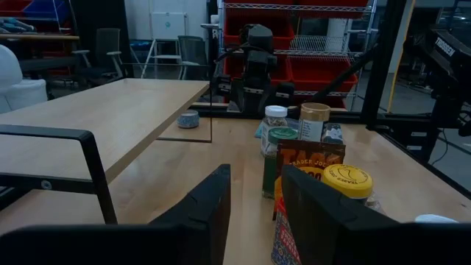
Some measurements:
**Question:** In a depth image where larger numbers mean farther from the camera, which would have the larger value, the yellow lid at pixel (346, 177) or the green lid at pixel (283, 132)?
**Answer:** the green lid

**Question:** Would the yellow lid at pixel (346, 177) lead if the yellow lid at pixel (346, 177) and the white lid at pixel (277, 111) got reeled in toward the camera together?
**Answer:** yes

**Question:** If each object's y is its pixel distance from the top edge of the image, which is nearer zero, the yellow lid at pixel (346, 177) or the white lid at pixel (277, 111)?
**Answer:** the white lid

